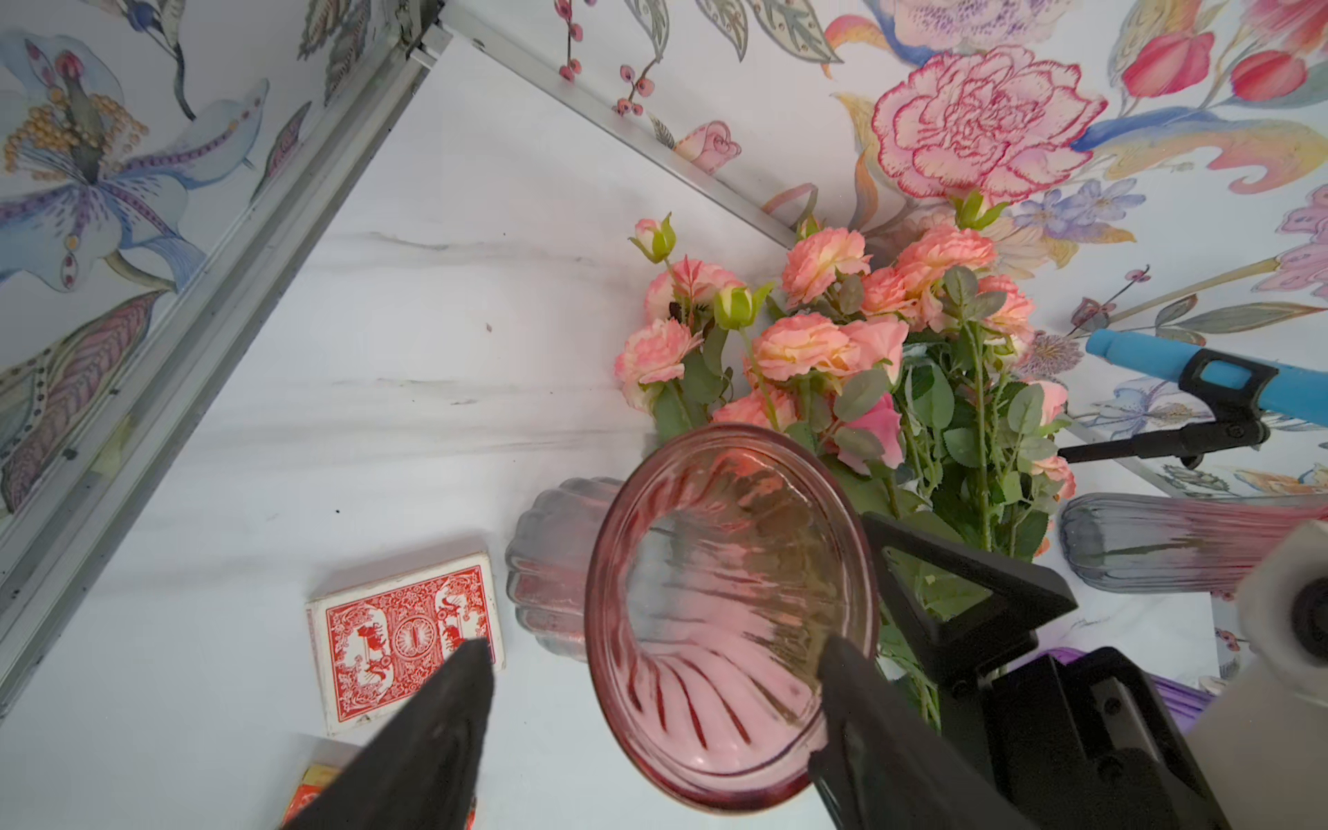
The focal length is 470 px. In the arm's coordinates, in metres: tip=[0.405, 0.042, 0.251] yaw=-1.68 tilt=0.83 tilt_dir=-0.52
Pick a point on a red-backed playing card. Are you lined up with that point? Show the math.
Red-backed playing card: pixel (384, 629)
Spot straight below the gripper: (615, 642)
Offset right in the picture ≈ -0.070 m
Offset up in the picture ≈ -0.020 m (measured parallel to the ground, though from here the point appears above the landing spot)
Picture right, in the arm's axes = (cos(yaw), sin(yaw)) = (cos(-1.68), sin(-1.68)) = (-0.109, -0.994)
Picture up, in the arm's axes = (-sin(yaw), cos(yaw)) = (0.994, -0.109)
Move = offset right × picture right + offset up × picture up = -0.070 × (-0.109, -0.994) + (-0.020) × (0.994, -0.109) = (-0.012, 0.072) m
Goal = tip + move = (0.405, 0.042) + (-0.012, 0.072) = (0.393, 0.114) m
Length of the move = √((-0.012)² + 0.072²) = 0.073 m
Lined up (within 0.02 m)? 0.073 ≥ 0.02, so no
